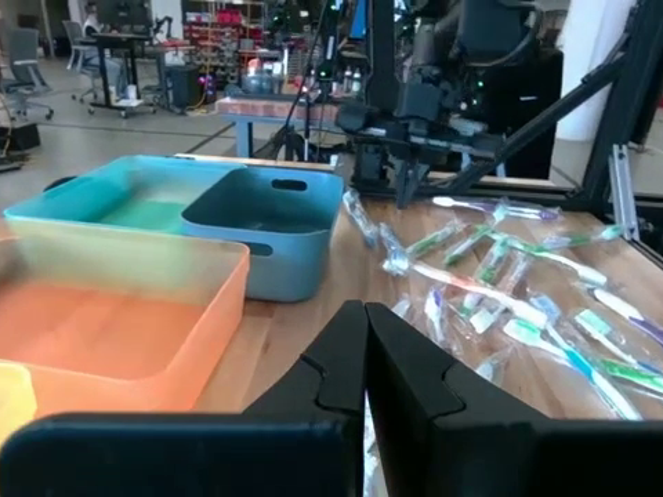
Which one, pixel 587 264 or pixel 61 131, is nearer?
pixel 587 264

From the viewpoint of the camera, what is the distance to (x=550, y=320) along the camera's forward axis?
1.360ft

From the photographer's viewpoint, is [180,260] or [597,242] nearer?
[180,260]

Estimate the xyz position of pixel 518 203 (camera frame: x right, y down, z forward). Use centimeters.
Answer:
(30.2, -7.2, 72.8)

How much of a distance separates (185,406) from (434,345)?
252 millimetres

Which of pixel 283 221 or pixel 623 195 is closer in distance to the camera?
pixel 283 221

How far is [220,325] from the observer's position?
339 mm

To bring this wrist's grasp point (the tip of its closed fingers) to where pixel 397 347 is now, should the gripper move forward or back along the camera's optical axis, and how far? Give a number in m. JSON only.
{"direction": "back", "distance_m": 0.029}

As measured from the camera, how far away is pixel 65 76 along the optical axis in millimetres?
5632

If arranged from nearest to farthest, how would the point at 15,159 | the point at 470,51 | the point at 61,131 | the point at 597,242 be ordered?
the point at 470,51, the point at 597,242, the point at 15,159, the point at 61,131

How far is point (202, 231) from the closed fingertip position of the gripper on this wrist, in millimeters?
299

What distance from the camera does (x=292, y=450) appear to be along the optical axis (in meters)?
0.034

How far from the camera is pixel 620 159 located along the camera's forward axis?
684 mm

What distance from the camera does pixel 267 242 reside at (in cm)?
37.8

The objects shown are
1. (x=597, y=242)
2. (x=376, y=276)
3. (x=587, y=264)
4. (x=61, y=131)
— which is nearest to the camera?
(x=376, y=276)

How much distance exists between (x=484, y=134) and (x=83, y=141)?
15.865 feet

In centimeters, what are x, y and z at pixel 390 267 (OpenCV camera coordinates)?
(6.6, 2.1, 50.4)

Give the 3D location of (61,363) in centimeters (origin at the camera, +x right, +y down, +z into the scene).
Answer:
(-20.8, 8.9, 33.7)

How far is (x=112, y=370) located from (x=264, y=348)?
0.117 m

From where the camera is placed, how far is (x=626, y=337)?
406 mm

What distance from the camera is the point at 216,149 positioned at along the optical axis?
4202mm

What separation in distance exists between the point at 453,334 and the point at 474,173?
410mm

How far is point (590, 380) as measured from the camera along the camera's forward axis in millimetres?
347

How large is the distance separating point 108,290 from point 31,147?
4648mm

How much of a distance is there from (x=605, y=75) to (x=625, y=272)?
30.8 centimetres

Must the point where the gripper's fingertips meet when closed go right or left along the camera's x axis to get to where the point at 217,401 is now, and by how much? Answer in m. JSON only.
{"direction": "left", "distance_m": 0.089}

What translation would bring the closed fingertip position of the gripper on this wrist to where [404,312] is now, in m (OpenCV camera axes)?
(0.061, 0.041, 0.316)
